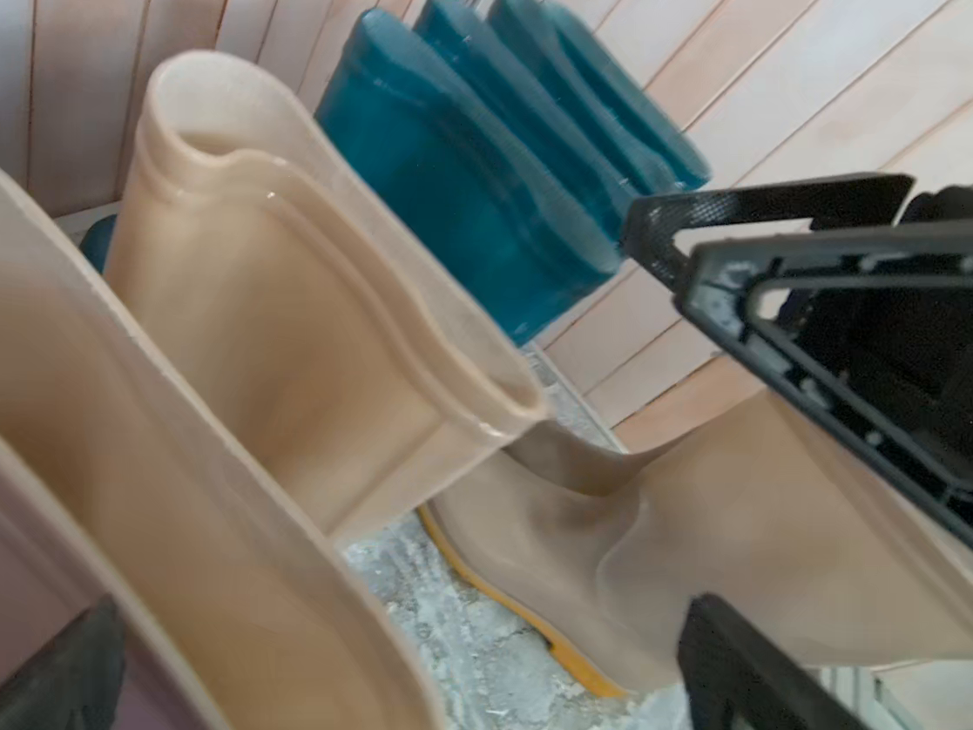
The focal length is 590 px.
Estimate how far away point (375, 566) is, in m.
0.408
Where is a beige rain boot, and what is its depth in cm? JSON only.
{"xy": [309, 318], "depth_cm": 18.4}
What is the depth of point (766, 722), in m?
0.073
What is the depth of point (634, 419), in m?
0.693
